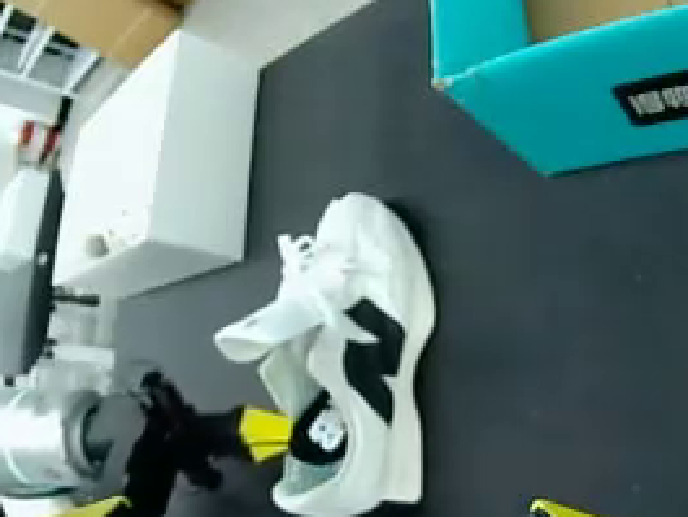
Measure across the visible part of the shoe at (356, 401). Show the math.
Actual span ≈ 24.9 cm
Edges: (296, 236), (393, 502)
Span in pixels = √((393 − 296)² + (502 − 236)²) = 283 px
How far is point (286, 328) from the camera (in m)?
0.42
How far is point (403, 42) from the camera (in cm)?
55.3
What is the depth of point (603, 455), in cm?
34.8
